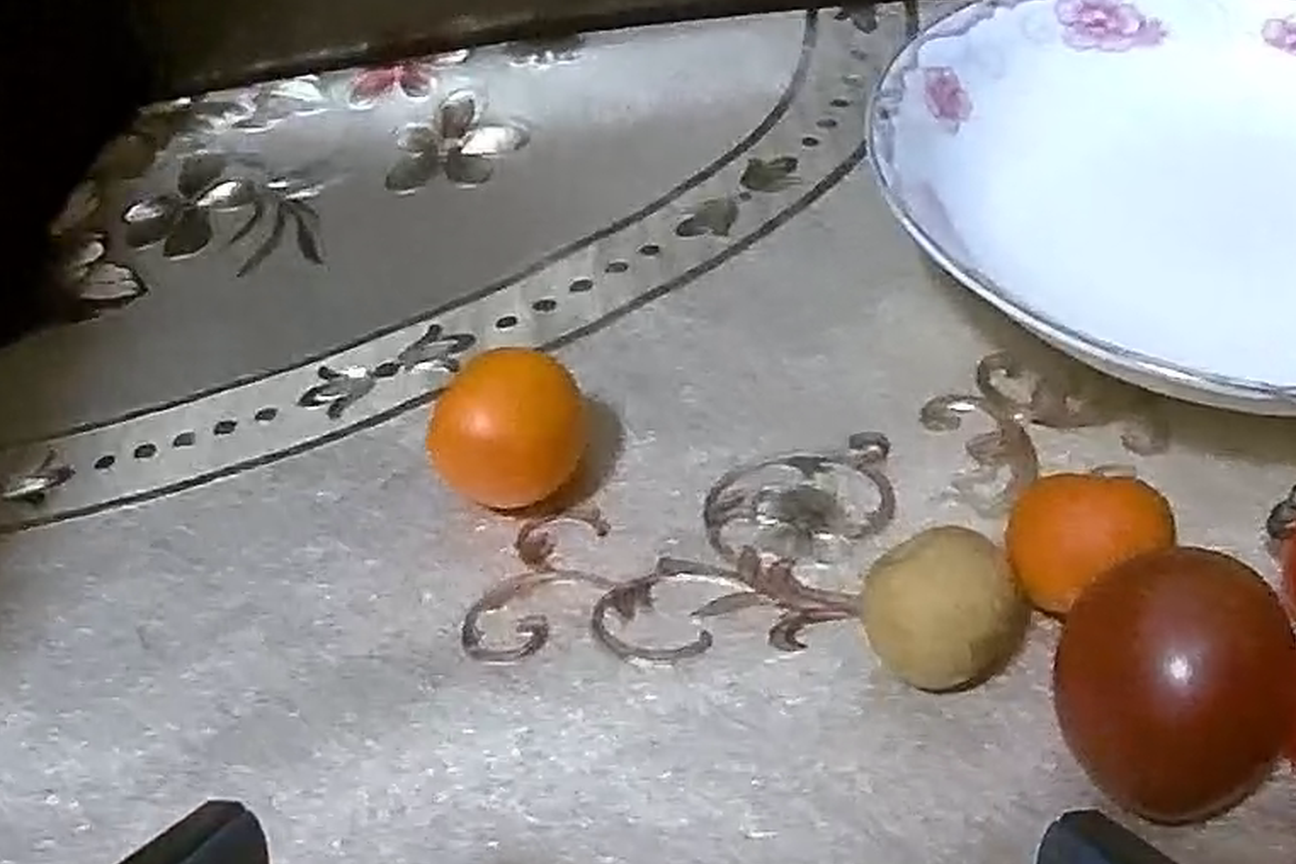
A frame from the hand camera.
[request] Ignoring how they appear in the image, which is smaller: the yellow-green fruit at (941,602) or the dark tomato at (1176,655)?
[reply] yellow-green fruit
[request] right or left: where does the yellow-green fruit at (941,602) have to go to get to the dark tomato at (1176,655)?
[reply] right
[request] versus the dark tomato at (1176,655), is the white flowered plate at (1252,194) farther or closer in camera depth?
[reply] farther
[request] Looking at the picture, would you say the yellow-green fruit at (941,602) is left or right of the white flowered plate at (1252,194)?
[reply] left
